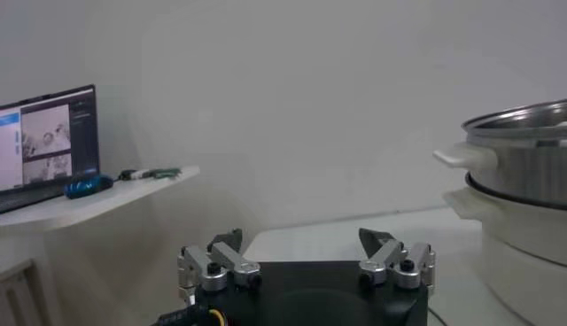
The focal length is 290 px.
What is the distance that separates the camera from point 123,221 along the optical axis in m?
0.880

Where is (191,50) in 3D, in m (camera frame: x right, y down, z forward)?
(-0.250, -0.305, 0.765)

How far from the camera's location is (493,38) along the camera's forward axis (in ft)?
2.025

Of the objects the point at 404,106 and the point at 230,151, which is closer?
the point at 404,106

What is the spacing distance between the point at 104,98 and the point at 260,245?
62.4 cm

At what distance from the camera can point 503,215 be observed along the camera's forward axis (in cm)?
30.3

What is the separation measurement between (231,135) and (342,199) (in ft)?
1.102

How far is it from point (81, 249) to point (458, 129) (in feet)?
3.743

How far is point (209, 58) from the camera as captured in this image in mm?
758

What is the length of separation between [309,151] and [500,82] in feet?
1.466

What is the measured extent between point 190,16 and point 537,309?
34.08 inches

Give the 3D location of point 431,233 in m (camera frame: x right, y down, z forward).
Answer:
(0.291, 0.135, 0.579)

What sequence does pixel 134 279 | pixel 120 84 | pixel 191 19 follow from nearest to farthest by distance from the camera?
pixel 191 19, pixel 120 84, pixel 134 279

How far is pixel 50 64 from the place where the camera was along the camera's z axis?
2.808 ft

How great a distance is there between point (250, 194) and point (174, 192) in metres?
0.226

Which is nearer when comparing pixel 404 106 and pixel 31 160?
pixel 404 106

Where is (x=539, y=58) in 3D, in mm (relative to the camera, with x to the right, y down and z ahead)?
(531, -225, 603)

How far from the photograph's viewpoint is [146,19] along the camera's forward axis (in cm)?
77.6

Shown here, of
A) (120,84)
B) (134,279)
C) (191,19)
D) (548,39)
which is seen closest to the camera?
(548,39)

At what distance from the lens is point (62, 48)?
840 millimetres

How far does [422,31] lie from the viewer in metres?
0.648

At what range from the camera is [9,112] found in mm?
789

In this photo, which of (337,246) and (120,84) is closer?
(337,246)
